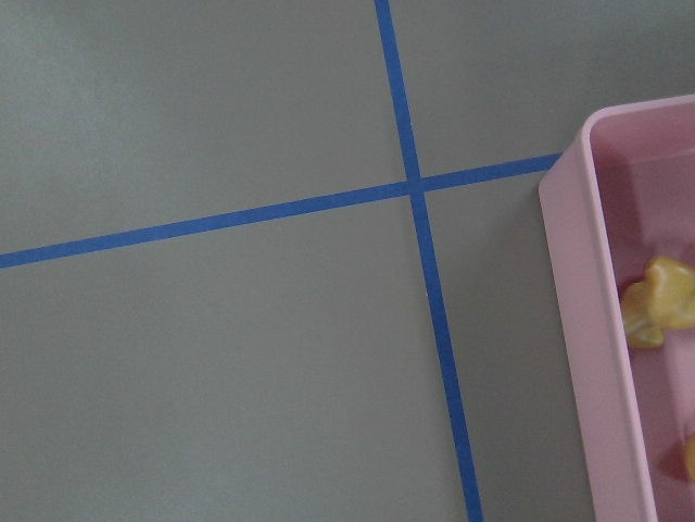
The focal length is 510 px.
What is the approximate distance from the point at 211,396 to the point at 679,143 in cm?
34.8

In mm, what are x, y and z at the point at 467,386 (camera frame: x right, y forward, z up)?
(81, 341, -83)

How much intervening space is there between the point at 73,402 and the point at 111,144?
18.7 centimetres

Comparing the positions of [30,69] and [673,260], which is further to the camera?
[30,69]

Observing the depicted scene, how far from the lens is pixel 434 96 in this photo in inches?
13.93

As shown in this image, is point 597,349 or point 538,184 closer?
point 597,349

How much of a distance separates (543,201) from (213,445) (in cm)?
27.9

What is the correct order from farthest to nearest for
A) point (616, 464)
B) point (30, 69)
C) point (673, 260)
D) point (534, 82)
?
point (30, 69)
point (534, 82)
point (673, 260)
point (616, 464)

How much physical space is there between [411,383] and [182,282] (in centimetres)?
17.4

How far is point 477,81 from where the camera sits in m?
0.353

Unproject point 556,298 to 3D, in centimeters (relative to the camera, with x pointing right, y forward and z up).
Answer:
(14.1, 34.1, -2.3)

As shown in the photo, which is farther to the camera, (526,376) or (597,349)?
(526,376)

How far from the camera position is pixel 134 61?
0.369m

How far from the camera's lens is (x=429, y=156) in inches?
13.85

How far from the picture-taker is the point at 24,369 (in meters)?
0.360

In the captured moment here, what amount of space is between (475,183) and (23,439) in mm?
366

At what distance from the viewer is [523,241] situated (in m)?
0.345

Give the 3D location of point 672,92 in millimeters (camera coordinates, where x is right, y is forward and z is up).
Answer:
(222, 344, 117)

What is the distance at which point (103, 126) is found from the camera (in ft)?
1.205

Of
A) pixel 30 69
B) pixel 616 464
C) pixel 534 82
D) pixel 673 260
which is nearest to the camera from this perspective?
pixel 616 464

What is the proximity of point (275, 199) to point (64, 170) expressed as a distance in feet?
0.515

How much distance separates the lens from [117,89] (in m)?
0.368

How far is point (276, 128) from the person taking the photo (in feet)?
1.179
